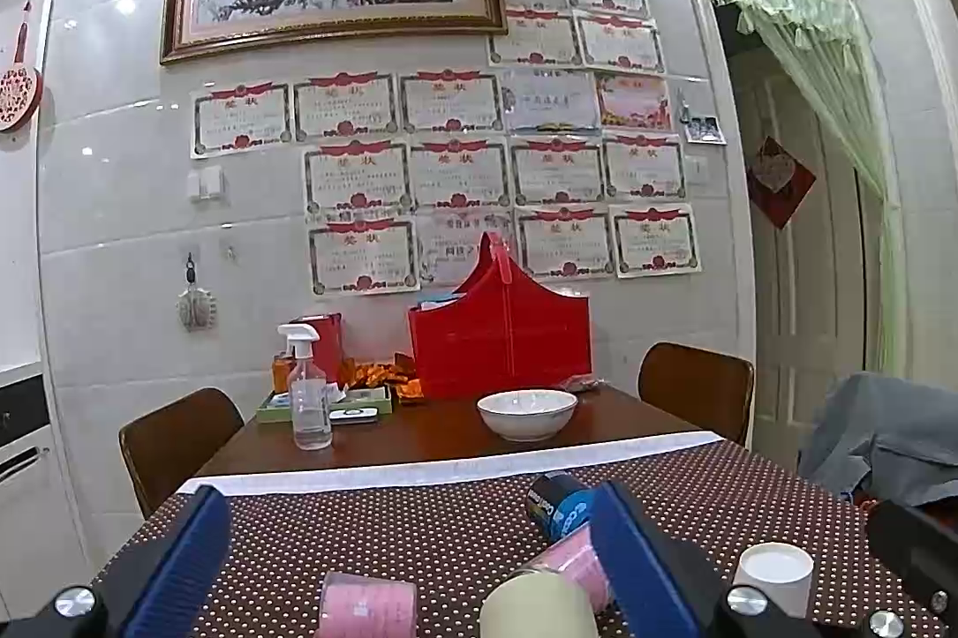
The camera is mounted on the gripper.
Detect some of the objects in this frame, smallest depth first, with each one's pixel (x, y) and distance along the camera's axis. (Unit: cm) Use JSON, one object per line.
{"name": "white cup", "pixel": [782, 571], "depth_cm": 26.0}
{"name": "pink cup", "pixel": [573, 557], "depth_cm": 37.4}
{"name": "blue black can", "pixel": [559, 504], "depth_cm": 49.2}
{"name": "white bowl", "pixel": [527, 415], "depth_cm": 84.1}
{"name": "brown chair", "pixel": [162, 449], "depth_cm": 89.0}
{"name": "clear spray bottle", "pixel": [307, 385], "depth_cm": 93.4}
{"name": "brown chair", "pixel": [712, 391], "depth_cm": 100.7}
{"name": "red gift basket", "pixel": [506, 330], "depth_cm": 122.2}

